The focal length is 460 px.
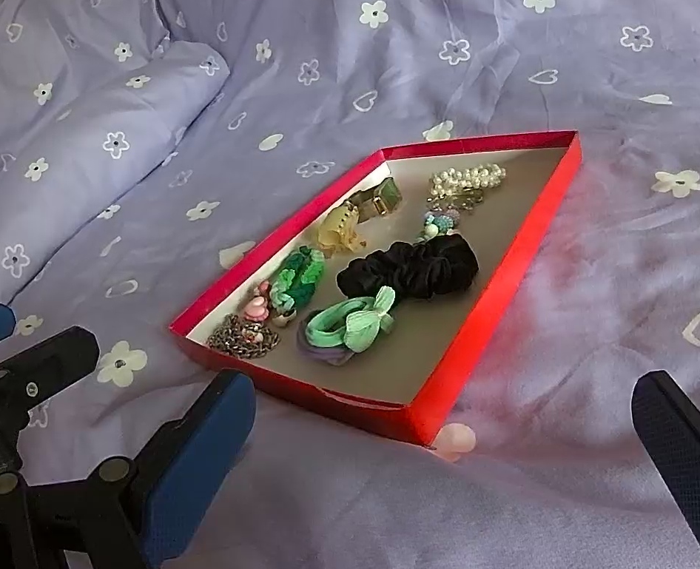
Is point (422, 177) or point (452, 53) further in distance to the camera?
point (452, 53)

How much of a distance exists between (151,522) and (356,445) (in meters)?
0.106

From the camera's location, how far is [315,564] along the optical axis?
13.3 cm

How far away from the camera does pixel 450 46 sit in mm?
546

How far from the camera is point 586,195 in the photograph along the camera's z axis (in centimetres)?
29.3

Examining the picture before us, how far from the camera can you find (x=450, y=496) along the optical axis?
5.17 inches

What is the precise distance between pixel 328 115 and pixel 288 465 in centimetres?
53.9

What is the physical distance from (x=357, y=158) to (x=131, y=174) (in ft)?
1.350

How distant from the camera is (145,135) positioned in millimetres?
679

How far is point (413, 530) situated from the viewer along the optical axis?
12.8 cm

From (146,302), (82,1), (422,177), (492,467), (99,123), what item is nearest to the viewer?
(492,467)

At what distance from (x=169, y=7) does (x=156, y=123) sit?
1.093 feet

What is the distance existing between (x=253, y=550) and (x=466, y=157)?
0.367 m

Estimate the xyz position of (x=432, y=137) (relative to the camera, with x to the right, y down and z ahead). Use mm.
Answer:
(90, -165, 489)

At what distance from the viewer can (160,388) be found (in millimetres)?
281

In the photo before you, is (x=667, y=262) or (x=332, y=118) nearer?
(x=667, y=262)

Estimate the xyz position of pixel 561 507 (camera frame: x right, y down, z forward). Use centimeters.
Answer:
(6.0, 7.0, 11.7)

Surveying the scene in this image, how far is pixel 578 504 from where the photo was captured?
0.118 meters

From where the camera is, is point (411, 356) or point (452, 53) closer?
point (411, 356)

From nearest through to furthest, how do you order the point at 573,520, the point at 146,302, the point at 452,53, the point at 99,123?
the point at 573,520
the point at 146,302
the point at 452,53
the point at 99,123

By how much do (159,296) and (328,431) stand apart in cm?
26.5

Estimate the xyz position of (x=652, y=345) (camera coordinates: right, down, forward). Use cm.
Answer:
(13.7, 3.2, 17.6)

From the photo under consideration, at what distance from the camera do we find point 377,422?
18.1 cm
